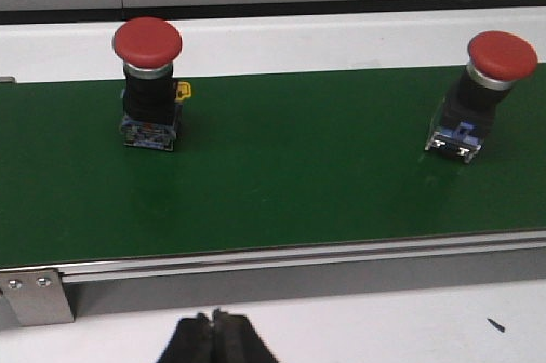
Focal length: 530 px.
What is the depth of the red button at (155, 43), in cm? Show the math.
Physical span ≈ 3.7 cm
Edges: (112, 43), (181, 43)
Apparent span = 181 − 112 = 69 px
Distance = focal length × physical span ÷ apparent span = 530 × 3.7 ÷ 69 = 28.4 cm
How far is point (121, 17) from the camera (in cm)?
53.2
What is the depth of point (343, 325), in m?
0.355
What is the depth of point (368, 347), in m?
0.348
